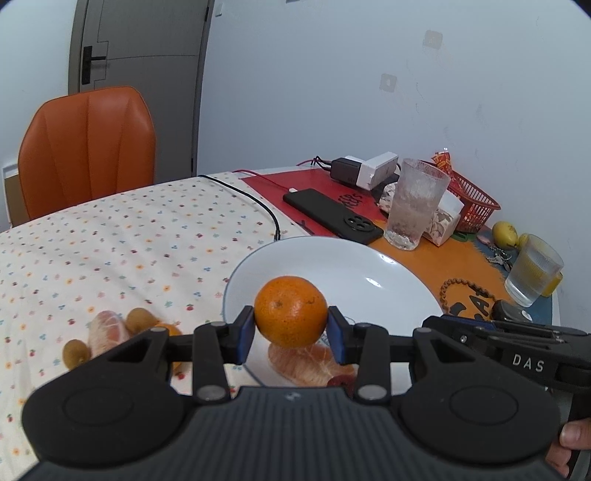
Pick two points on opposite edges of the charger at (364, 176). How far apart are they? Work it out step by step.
Physical span ≈ 6.0 cm
Endpoints: (363, 160), (366, 190)
Span in pixels = √((366 − 363)² + (190 − 160)²) = 30 px
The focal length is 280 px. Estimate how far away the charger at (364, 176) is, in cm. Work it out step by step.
Depth = focal length × physical span / span in pixels = 280 × 6.0 / 30 = 56.0 cm
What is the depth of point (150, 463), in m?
0.034
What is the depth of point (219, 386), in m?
0.063
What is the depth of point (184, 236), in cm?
33.3
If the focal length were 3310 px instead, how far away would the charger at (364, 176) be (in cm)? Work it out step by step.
Depth = focal length × physical span / span in pixels = 3310 × 6.0 / 30 = 662.0 cm
